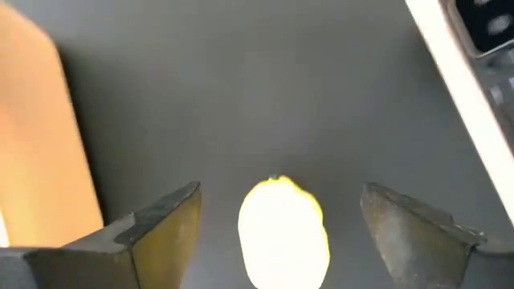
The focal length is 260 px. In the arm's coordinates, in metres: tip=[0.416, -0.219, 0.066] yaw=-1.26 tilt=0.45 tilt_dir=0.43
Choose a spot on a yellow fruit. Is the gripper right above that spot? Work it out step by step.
Yellow fruit: at (283, 233)
Going straight down, the gripper lands at: (282, 190)
Gap right in the image ≈ 0.000 m
Gap up in the image ≈ -0.019 m
Image right, in the arm's axes = (cos(yaw), sin(yaw)) = (cos(-1.26), sin(-1.26)) = (0.306, -0.952)
Image up, in the arm's axes = (-sin(yaw), cos(yaw)) = (0.952, 0.306)
Move = gap right × image right + gap up × image up = 0.000 × (0.306, -0.952) + (-0.019) × (0.952, 0.306) = (-0.018, -0.006) m
Target = tip + move = (0.416, -0.219) + (-0.018, -0.006) = (0.398, -0.225) m
Length of the move = √((-0.018)² + (-0.006)²) = 0.019 m
Lined up (within 0.02 m)? 0.019 < 0.02, so yes
